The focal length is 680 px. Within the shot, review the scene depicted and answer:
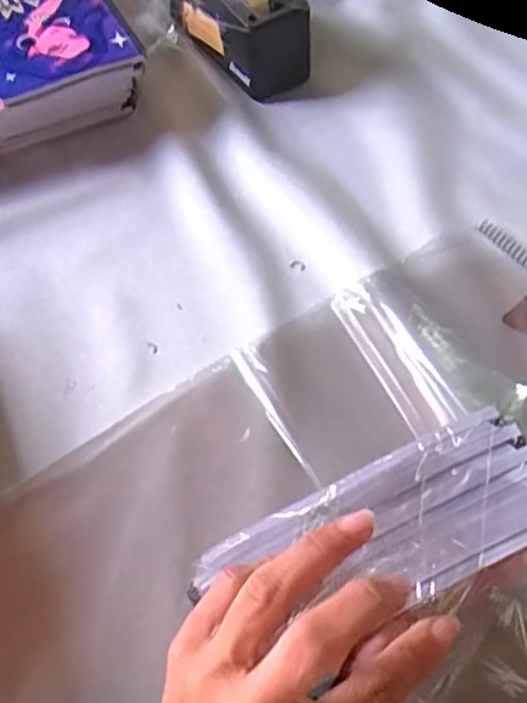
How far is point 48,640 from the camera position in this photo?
0.454m

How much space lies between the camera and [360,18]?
0.801 metres

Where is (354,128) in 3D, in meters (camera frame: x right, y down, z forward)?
(0.097, -0.236, 0.712)

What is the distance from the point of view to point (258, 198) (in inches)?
25.73

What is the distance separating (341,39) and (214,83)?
166 mm

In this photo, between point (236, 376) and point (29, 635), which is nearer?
point (29, 635)

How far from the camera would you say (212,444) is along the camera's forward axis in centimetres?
52.4

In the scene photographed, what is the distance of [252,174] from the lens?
2.198 ft

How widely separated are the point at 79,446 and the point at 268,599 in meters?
0.334

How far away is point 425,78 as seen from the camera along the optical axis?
0.744 m

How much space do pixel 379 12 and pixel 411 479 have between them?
0.694 m

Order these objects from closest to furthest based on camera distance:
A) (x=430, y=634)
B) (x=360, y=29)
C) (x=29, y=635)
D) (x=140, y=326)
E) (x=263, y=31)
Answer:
(x=430, y=634) < (x=29, y=635) < (x=140, y=326) < (x=263, y=31) < (x=360, y=29)

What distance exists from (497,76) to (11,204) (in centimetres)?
53.3

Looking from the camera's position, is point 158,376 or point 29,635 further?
point 158,376

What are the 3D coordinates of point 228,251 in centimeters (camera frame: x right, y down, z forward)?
(-3.2, -9.3, 62.5)

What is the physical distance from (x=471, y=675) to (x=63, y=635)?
0.267 meters

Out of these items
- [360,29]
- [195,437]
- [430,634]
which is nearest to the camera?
[430,634]

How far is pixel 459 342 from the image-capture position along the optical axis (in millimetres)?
549

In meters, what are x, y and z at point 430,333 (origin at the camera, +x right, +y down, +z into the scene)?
(0.138, -0.015, 0.554)

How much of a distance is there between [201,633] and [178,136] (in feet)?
1.874

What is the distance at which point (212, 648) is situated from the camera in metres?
0.237

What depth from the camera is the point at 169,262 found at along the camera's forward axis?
62.9 centimetres
